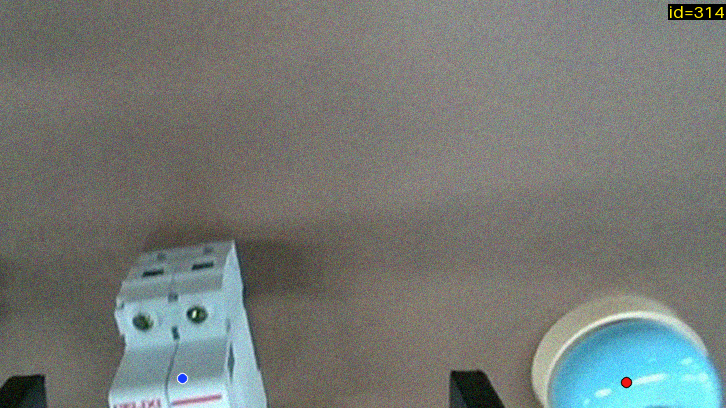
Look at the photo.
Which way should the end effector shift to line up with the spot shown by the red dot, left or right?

right

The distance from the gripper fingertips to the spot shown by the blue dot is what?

4.8cm

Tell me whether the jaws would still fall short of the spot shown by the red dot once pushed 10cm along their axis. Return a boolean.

false

